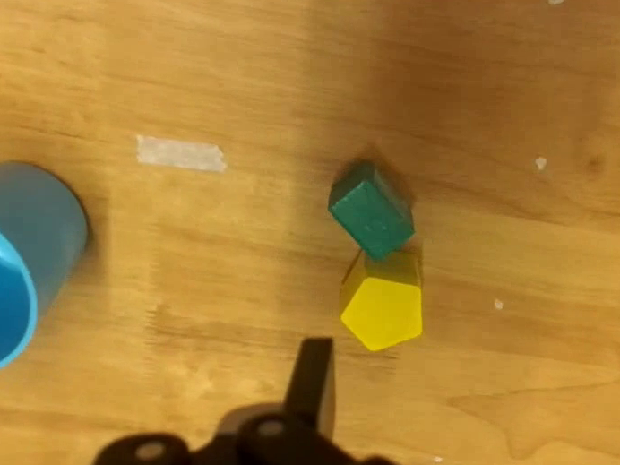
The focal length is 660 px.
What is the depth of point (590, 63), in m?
0.297
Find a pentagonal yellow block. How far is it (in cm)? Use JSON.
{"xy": [382, 317], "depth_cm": 30.0}
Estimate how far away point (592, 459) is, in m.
0.392
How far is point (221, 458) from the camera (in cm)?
11.2
